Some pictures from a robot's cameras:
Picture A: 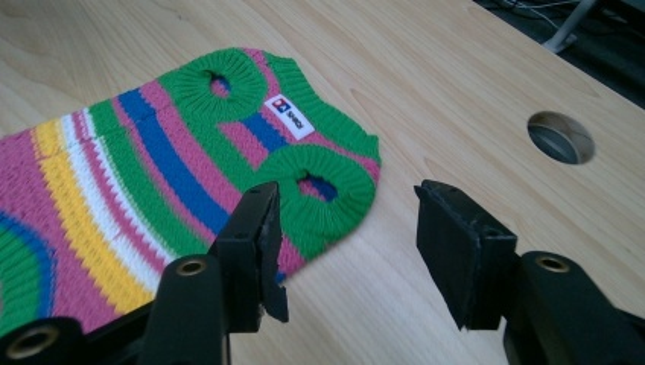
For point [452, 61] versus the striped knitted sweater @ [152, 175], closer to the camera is the striped knitted sweater @ [152, 175].
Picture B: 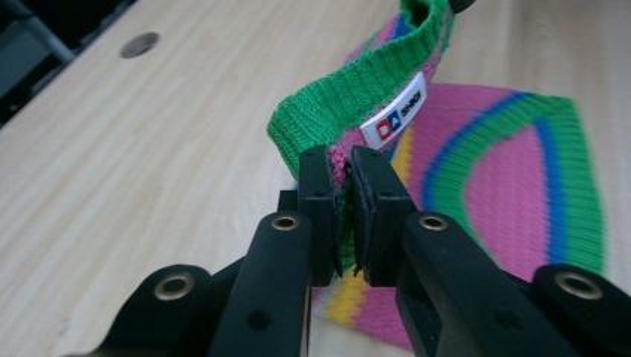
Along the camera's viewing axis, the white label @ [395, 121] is 4.9in out.
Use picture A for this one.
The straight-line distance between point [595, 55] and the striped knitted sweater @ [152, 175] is 67.0in.
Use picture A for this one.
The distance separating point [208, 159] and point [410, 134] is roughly 5.3in.
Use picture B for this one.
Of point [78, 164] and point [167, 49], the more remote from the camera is point [167, 49].
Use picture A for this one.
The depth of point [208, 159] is 7.8in.
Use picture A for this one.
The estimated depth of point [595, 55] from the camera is 51.4in.
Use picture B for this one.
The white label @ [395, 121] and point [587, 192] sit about 4.9in from each other.
